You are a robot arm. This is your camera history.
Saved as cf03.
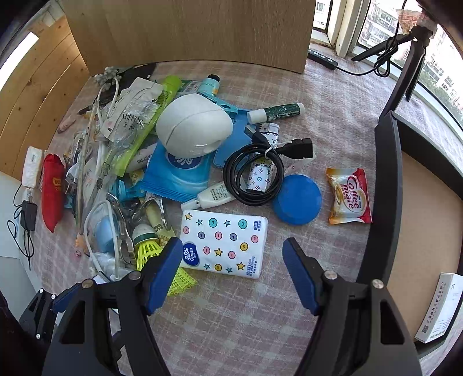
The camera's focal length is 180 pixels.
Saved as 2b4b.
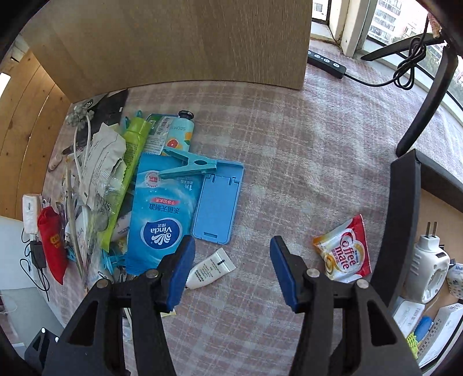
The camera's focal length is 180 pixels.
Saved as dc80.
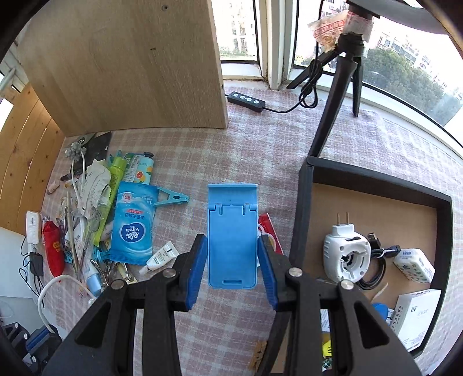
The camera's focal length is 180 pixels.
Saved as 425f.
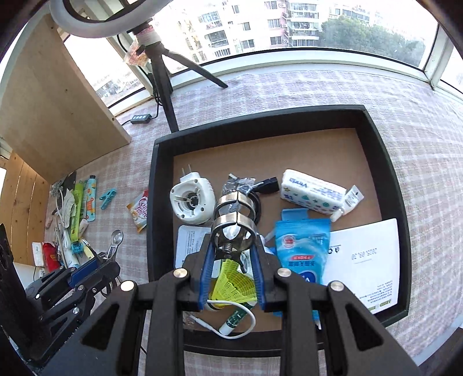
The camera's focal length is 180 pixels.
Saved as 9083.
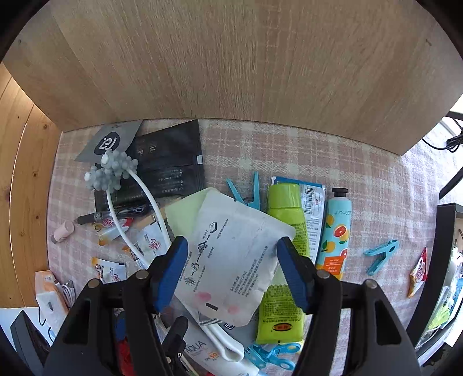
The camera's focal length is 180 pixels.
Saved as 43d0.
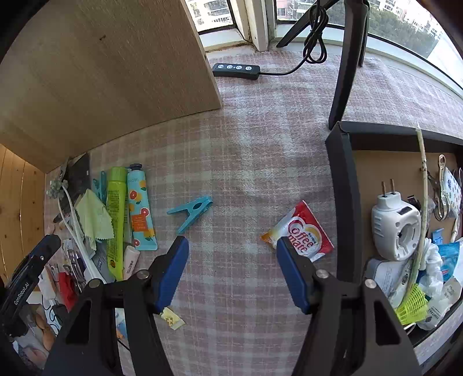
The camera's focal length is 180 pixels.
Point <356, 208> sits 5 inches from the camera.
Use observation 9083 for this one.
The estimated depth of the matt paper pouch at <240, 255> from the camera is 5 inches.
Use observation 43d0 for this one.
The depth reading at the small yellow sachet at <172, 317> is 8 inches.
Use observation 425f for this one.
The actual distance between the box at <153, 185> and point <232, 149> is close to 5 inches.
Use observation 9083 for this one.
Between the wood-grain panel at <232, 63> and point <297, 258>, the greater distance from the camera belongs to the wood-grain panel at <232, 63>.
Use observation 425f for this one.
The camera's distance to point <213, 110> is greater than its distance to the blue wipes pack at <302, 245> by 5 inches.
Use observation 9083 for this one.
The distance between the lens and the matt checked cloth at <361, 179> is 6 inches.
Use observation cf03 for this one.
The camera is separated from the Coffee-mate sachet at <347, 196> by 7 inches.
